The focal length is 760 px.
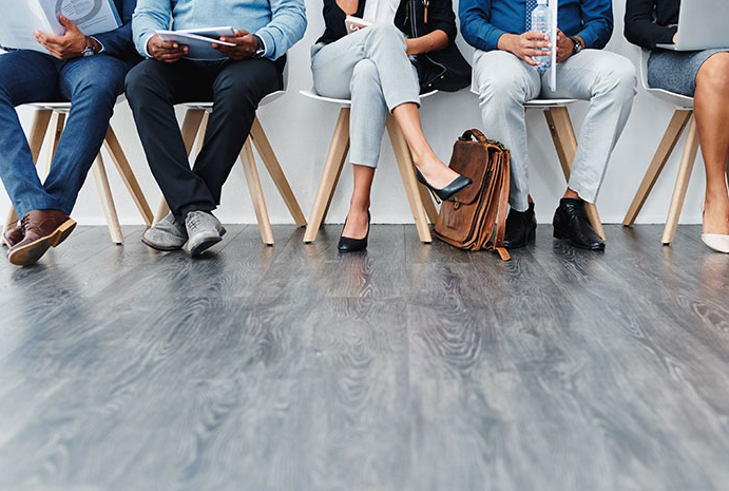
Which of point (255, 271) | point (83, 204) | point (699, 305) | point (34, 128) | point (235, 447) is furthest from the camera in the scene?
point (83, 204)

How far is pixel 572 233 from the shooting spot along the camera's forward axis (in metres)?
2.06

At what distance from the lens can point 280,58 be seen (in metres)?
2.20

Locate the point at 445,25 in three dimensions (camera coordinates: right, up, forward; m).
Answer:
(0.24, 0.66, 2.27)

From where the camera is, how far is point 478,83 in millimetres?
2144

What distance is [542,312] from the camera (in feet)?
4.34

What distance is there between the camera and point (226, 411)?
0.88 metres

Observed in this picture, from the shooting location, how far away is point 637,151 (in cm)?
258

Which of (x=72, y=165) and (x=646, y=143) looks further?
(x=646, y=143)

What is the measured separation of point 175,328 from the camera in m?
1.24

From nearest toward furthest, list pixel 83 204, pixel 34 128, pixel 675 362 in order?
pixel 675 362, pixel 34 128, pixel 83 204

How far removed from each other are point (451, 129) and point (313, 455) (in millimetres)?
1954

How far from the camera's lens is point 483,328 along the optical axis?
1.22m

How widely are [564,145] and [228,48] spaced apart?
1.04 metres

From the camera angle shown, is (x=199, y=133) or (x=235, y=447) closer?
(x=235, y=447)

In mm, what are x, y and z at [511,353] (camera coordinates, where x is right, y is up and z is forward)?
(211, -155, 1088)

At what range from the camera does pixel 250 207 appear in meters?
2.64

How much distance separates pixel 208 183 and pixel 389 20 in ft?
2.50

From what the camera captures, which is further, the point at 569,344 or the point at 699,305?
the point at 699,305

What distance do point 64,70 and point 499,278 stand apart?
52.0 inches

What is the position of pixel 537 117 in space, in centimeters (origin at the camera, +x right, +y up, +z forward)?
(59, 43, 256)

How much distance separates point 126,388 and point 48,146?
1.63 metres

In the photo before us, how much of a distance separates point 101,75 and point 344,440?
1.54m
